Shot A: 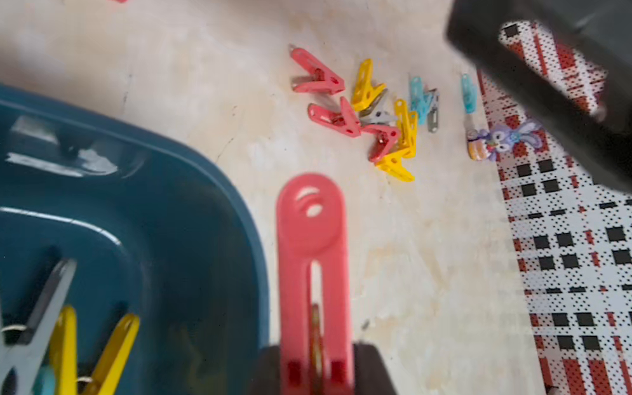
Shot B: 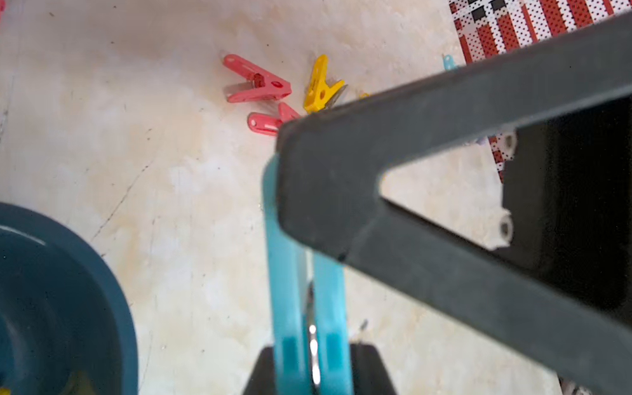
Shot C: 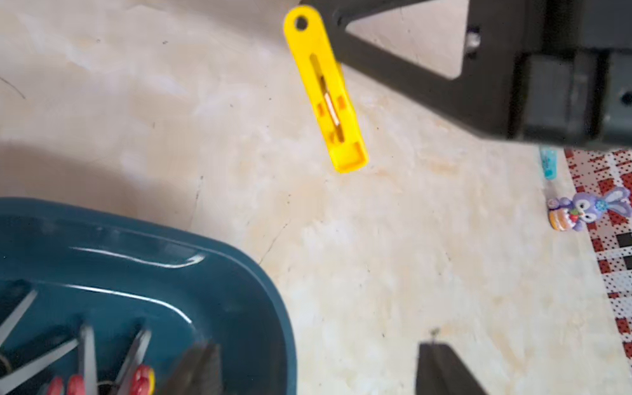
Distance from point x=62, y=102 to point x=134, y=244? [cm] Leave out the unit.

9.7

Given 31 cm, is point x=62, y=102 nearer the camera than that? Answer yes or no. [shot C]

Yes.

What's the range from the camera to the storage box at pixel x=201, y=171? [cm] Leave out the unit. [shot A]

15.0

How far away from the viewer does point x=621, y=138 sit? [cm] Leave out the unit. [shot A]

12.6

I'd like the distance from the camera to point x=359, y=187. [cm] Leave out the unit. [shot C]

35.2

